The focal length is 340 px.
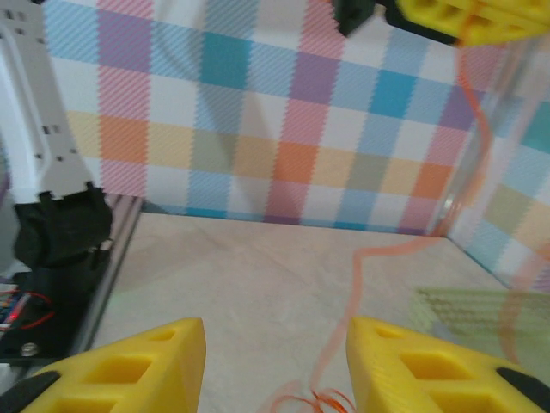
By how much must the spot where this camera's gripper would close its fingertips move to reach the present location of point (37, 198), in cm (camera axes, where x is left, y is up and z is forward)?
(23.0, 4.4, 23.4)

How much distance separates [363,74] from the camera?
26.43 inches

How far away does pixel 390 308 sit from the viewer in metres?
0.527

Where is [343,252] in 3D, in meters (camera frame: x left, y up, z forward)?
(-0.141, -0.087, 0.660)

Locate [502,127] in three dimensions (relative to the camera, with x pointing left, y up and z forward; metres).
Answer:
(-0.510, 0.176, 0.737)

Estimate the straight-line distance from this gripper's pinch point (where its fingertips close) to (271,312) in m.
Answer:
0.393

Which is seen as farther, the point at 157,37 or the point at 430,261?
the point at 430,261

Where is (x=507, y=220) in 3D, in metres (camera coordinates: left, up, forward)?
(-0.497, -0.027, 0.703)

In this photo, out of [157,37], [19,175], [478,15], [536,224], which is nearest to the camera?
[478,15]

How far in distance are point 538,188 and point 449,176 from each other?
19.5cm

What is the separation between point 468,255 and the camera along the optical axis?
0.787 m

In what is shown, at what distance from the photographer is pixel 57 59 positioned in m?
0.573

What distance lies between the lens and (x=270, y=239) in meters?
0.653

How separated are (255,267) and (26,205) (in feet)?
1.090

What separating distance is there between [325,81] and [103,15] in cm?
40.7

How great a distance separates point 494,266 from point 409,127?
35.0cm

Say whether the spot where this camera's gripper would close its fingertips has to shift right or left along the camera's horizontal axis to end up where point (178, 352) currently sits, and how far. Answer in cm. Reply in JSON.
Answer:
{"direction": "left", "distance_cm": 2.1}

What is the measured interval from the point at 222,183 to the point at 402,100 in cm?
42.1

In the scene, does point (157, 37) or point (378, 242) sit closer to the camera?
point (157, 37)

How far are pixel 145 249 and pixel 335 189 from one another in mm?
436

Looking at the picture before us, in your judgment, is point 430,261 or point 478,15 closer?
point 478,15

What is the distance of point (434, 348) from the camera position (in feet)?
0.234

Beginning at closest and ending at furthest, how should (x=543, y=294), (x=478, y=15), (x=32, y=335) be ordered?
(x=478, y=15) → (x=32, y=335) → (x=543, y=294)

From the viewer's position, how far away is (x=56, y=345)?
1.144 feet

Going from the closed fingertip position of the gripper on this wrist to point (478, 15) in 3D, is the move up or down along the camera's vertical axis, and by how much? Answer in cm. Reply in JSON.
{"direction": "up", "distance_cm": 11.2}

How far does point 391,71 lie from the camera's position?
67.9 cm

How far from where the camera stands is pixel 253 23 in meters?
0.599
